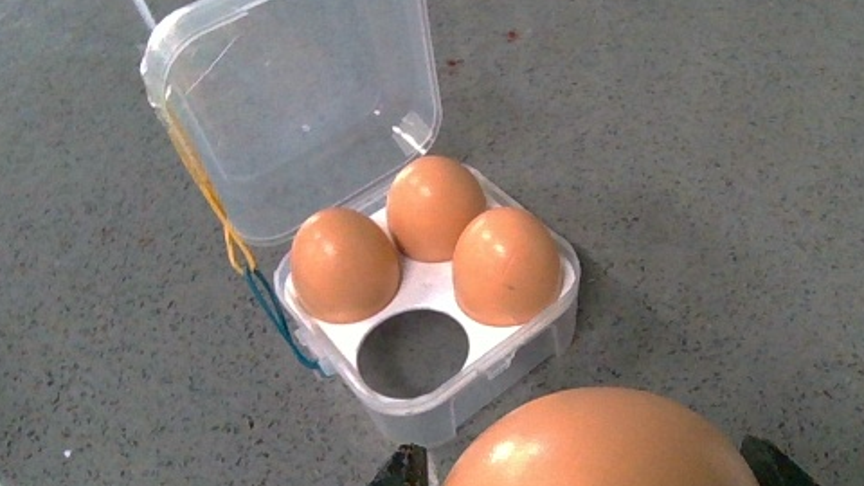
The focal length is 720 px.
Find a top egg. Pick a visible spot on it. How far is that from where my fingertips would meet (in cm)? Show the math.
Where the fingertips would meet: pixel (565, 466), depth ≈ 10.0 cm
Top egg: pixel (432, 197), depth ≈ 28.0 cm
Forward = object depth − fingertip depth = 28.0 − 10.0 = 18.0 cm
Right of the fingertips ≈ -3.8 cm
Down from the fingertips ≈ -6.5 cm
Distance = √(forward² + right² + down²) = √(18.0² + (-3.8)² + (-6.5)²) = 19.5 cm
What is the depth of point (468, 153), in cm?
37.6
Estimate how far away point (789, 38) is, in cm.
40.7
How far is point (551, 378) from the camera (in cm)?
28.2
